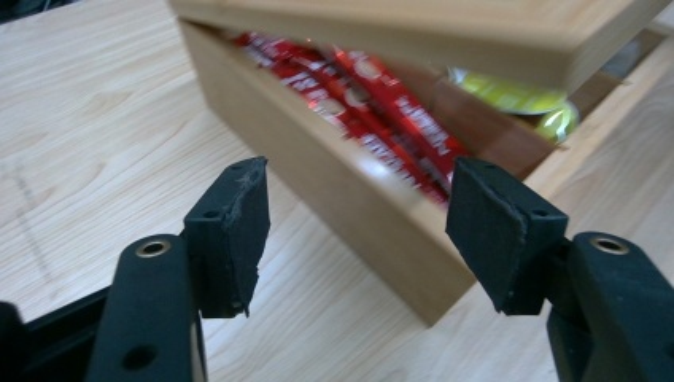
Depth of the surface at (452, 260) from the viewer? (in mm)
130

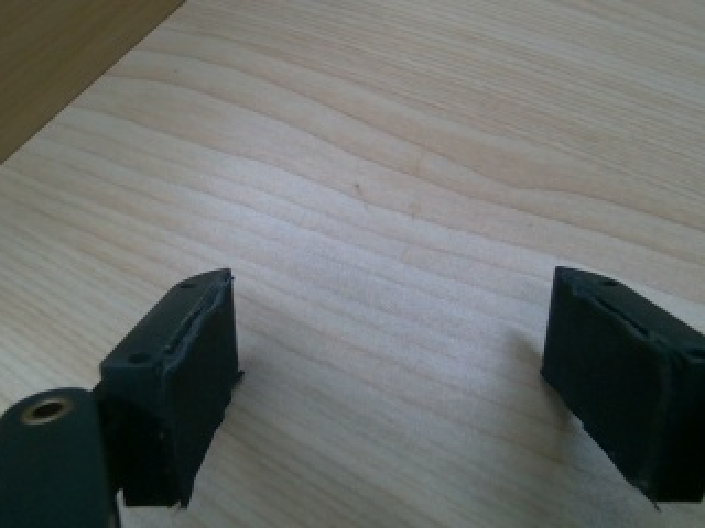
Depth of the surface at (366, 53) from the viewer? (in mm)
159

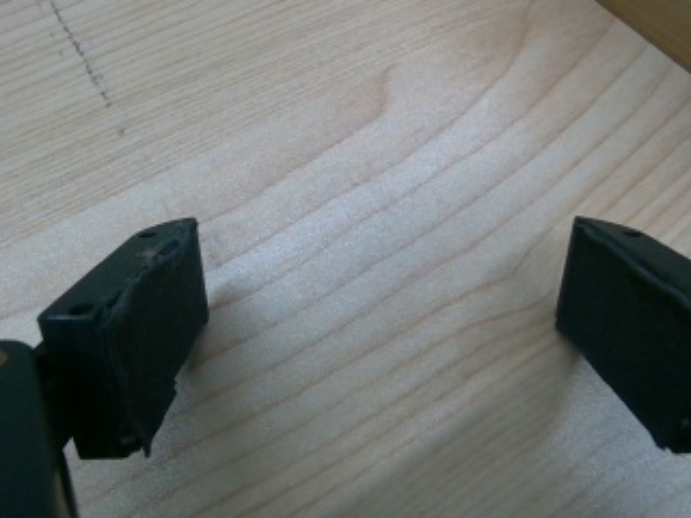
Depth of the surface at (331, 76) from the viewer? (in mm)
130

